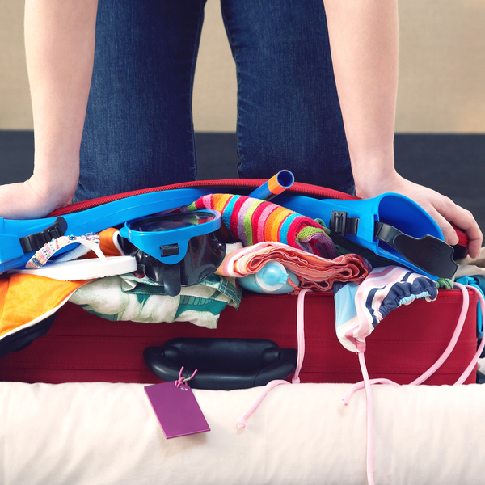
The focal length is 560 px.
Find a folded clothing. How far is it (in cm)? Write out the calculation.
Location: (156, 300)
Opposite edges: (70, 298), (238, 301)
Size in pixels = sqrt((238 - 70)^2 + (301 - 298)^2) = 168 px
True size: about 19.9 cm
Depth = focal length * true size / size in pixels = 560 * 19.9 / 168 = 66.3 cm
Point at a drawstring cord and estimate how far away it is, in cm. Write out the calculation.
Location: (296, 372)
Opposite edges: (241, 428), (307, 289)
Size in pixels = sqrt((307 - 241)^2 + (428 - 289)^2) = 154 px
True size: about 18.9 cm
Depth = focal length * true size / size in pixels = 560 * 18.9 / 154 = 68.7 cm
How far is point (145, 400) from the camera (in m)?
0.592
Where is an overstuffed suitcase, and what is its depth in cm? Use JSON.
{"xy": [236, 333], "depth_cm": 71.2}
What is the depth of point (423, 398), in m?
0.595
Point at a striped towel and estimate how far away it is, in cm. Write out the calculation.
Location: (267, 223)
Opposite edges: (196, 200), (335, 246)
Size in pixels = sqrt((335 - 196)^2 + (246 - 200)^2) = 146 px
True size: about 19.0 cm
Depth = focal length * true size / size in pixels = 560 * 19.0 / 146 = 72.9 cm
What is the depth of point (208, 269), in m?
0.682
